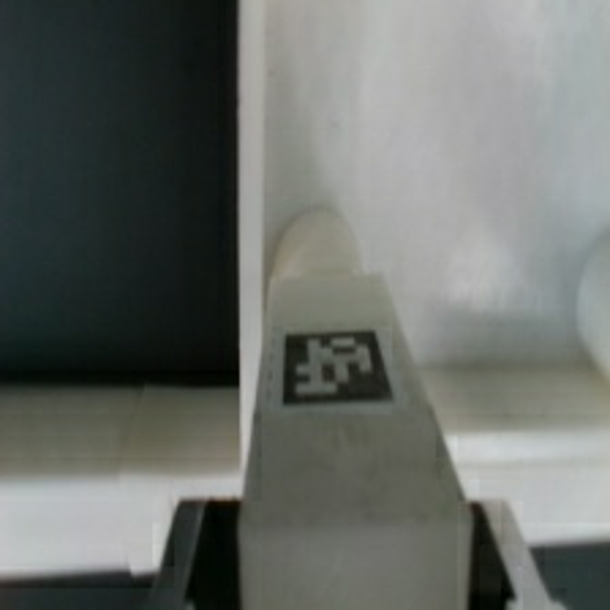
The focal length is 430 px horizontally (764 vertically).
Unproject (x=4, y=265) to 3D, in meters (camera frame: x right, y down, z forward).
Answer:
(-0.102, -0.007, 0.144)

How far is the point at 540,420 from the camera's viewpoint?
0.149 metres

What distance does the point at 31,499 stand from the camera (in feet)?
0.443

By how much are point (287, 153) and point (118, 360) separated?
75 mm

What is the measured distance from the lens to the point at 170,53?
0.133m

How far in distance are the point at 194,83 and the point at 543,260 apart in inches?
5.00

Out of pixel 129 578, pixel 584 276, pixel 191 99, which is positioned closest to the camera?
pixel 191 99

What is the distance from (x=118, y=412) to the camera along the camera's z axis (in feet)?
0.498

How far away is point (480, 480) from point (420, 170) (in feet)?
0.207

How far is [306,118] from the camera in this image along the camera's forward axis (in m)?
0.139

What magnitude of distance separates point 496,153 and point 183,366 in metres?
0.118

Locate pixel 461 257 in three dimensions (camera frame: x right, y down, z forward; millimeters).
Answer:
(55, -9, 155)

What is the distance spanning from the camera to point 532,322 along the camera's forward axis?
0.163m

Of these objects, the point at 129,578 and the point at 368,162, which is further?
the point at 129,578

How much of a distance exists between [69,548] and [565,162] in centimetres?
18.2

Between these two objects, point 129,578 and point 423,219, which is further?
point 129,578

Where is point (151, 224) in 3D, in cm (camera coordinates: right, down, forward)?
(-5.3, -1.4, 14.5)

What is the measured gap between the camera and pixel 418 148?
0.474ft

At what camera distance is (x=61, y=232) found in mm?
143

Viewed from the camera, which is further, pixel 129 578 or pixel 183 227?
pixel 129 578

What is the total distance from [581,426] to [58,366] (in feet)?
0.601

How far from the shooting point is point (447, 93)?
141 millimetres

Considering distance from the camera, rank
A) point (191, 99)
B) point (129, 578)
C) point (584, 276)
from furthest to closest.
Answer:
point (129, 578), point (584, 276), point (191, 99)
